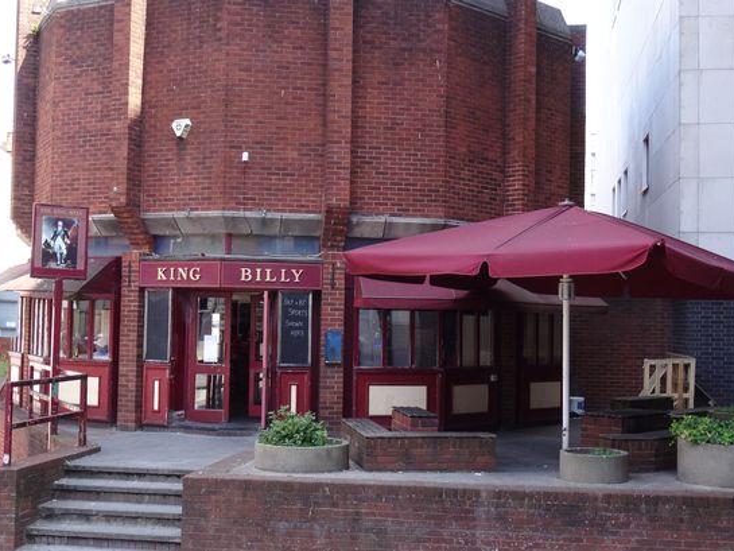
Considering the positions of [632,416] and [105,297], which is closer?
[632,416]

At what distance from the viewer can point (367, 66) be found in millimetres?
13806

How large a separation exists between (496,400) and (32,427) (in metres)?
7.24

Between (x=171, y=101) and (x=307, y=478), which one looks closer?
(x=307, y=478)

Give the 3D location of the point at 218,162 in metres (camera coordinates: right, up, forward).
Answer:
(-2.25, 1.72, 13.44)

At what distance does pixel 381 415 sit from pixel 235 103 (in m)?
5.26

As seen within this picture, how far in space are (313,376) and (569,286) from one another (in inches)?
206

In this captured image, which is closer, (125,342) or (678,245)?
(678,245)

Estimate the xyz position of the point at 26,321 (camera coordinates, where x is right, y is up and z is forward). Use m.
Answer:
(-6.34, -0.85, 16.39)

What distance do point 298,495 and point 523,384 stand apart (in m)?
7.38

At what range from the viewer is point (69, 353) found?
47.6ft

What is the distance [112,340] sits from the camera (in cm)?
1404

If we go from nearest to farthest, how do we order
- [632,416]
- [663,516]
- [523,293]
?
[663,516] → [632,416] → [523,293]

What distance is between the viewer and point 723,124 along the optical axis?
1391 cm

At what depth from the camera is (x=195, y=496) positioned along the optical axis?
28.8ft

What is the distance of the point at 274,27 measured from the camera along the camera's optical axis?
13570 millimetres

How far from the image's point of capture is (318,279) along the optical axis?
13.5m

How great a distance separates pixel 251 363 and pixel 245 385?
155 cm

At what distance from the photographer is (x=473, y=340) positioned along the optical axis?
47.5 feet

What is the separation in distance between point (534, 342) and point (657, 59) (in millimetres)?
5778

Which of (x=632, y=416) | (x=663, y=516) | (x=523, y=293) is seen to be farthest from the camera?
(x=523, y=293)

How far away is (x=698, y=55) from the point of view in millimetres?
14081

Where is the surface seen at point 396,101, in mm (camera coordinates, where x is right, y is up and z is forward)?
(462, 2712, 13835)
